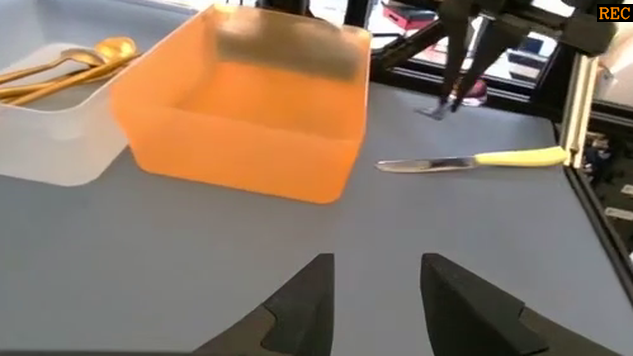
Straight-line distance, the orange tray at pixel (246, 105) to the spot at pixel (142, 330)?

Close to 10.5 inches.

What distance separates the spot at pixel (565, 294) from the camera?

About 11.5 inches from the camera.

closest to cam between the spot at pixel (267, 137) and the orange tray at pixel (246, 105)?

The spot at pixel (267, 137), I think.

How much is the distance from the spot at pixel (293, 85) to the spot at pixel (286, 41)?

Roughly 2.1 inches.

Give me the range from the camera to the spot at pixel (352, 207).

13.2 inches, roughly.

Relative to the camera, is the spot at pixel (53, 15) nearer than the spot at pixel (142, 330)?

no

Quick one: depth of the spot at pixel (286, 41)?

It's about 19.5 inches away.

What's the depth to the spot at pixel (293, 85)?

Maybe 19.2 inches.

